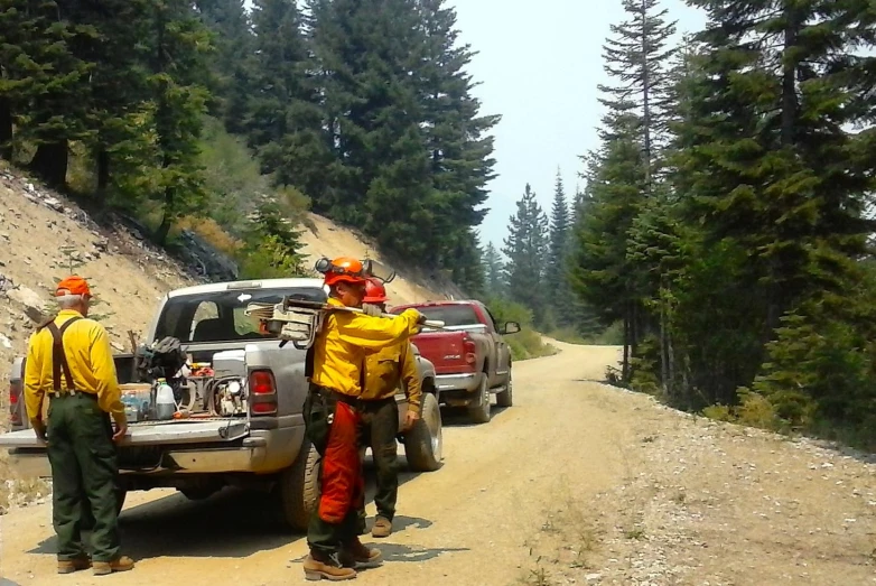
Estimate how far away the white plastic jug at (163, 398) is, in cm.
703.5
